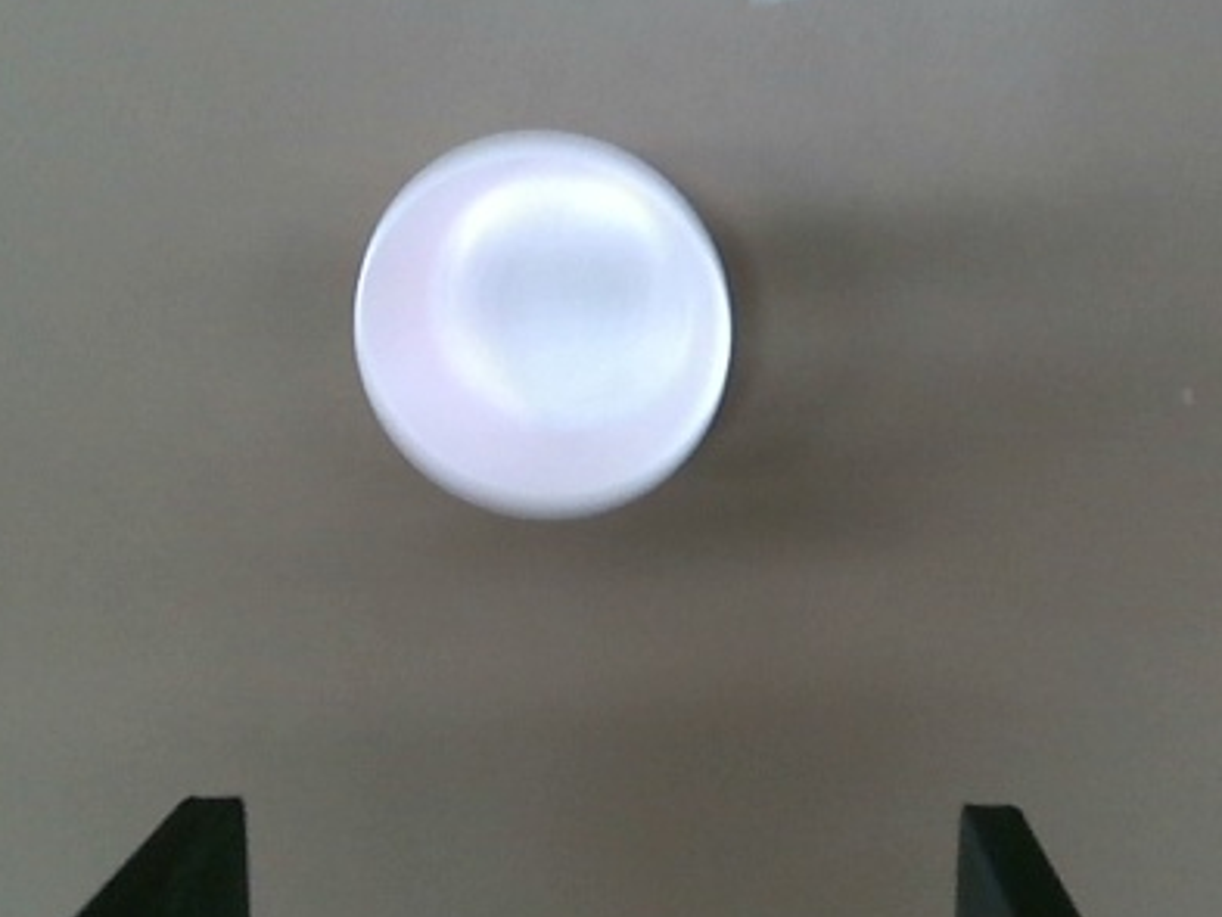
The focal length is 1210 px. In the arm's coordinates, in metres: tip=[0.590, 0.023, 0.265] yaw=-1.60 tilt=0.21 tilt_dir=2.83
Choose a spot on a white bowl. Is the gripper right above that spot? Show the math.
White bowl: pixel (539, 287)
Going straight down, the gripper lands at: (697, 338)
Gap right in the image ≈ -0.055 m
Gap up in the image ≈ 0.016 m
Image right, in the arm's axes = (cos(yaw), sin(yaw)) = (cos(-1.60), sin(-1.60)) = (-0.029, -1.000)
Image up, in the arm's axes = (-sin(yaw), cos(yaw)) = (1.000, -0.029)
Move = gap right * image right + gap up * image up = -0.055 * (-0.029, -1.000) + 0.016 * (1.000, -0.029) = (0.018, 0.055) m
New position = tip + move = (0.590, 0.023) + (0.018, 0.055) = (0.608, 0.078) m
Length of the move = sqrt(0.018^2 + 0.055^2) = 0.058 m
Lined up (within 0.02 m)? 0.058 >= 0.02, so no
